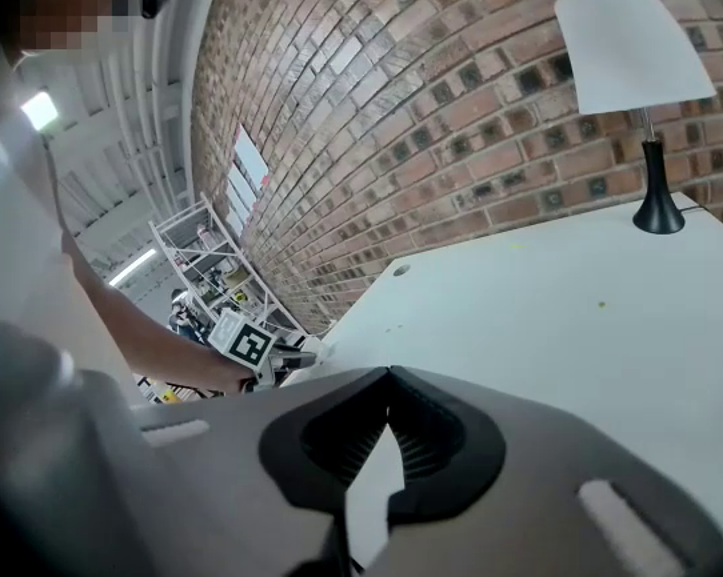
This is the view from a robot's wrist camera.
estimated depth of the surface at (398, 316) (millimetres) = 402
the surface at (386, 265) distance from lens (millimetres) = 757
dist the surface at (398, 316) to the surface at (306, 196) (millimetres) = 659
